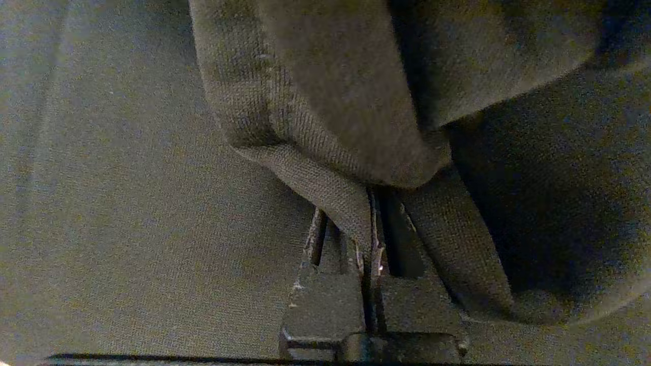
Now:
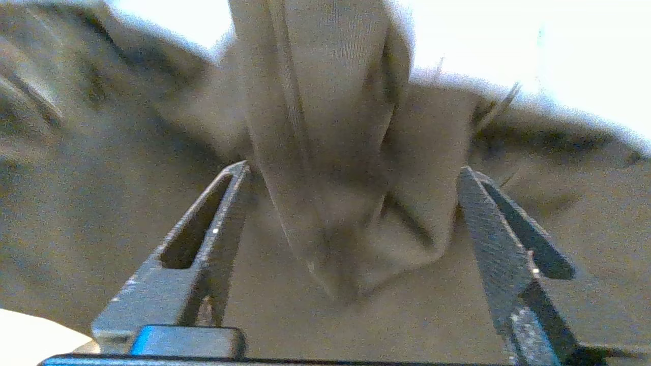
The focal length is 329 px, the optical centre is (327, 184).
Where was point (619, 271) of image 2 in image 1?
out of view
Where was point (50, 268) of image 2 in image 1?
out of view
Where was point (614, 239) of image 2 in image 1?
out of view
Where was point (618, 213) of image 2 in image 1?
out of view
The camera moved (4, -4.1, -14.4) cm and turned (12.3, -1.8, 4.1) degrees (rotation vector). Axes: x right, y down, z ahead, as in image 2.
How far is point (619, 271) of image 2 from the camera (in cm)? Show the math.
In image 1: out of view, so can't triangulate
Depth ≈ 21.3 cm
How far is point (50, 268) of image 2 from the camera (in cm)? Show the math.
In image 1: out of view, so can't triangulate
Depth ≈ 26.2 cm
